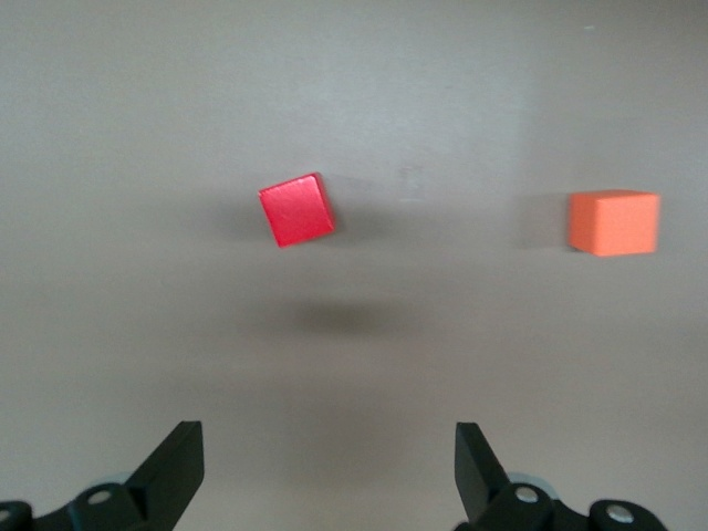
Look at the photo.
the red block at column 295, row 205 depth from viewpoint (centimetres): 35
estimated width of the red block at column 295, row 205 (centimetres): 5
